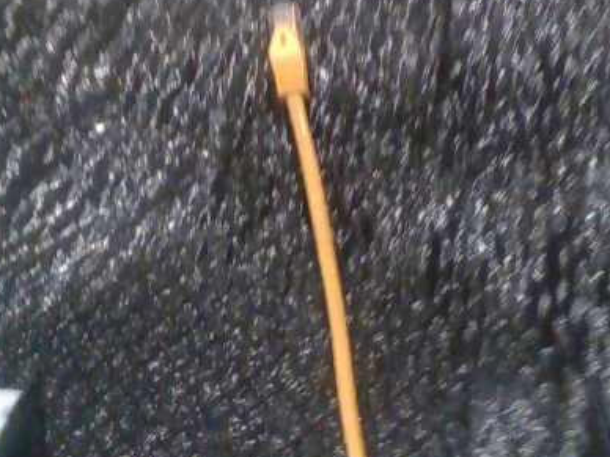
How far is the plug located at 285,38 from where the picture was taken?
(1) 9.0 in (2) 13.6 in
(2)
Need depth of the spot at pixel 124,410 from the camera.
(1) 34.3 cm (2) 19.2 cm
(1)
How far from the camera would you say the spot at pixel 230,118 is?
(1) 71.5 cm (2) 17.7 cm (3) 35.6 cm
(3)
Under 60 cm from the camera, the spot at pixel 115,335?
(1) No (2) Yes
(2)
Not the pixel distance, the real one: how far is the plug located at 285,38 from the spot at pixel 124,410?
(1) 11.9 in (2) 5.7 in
(2)
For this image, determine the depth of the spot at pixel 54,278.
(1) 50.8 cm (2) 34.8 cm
(2)
